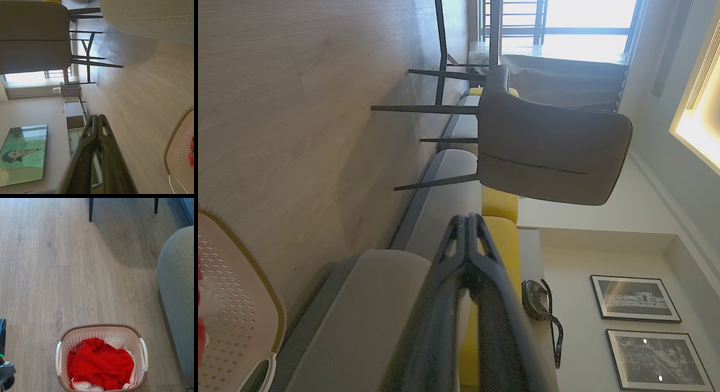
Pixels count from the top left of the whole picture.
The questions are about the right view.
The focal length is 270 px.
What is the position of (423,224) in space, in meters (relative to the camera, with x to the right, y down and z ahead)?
(-0.164, 0.130, 1.242)

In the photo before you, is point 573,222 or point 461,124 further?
point 573,222

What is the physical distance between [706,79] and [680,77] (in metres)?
0.377

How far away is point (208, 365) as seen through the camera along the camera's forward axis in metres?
0.404

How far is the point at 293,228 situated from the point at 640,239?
292.1cm

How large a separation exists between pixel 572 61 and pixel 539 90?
53.0cm

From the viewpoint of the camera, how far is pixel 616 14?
321.6 cm

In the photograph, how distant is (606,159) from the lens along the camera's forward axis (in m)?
0.914

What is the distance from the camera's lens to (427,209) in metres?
1.315

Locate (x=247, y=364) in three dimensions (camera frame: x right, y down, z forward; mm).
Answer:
(-322, 258, 413)

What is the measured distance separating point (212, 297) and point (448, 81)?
2013mm

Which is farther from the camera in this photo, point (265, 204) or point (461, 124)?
point (461, 124)

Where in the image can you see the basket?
(244, 304)

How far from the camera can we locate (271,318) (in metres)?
0.443

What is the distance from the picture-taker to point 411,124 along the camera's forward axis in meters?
1.455

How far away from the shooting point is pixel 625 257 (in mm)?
2606

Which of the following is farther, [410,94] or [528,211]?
[528,211]

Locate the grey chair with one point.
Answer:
[550, 147]

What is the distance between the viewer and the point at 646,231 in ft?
8.250
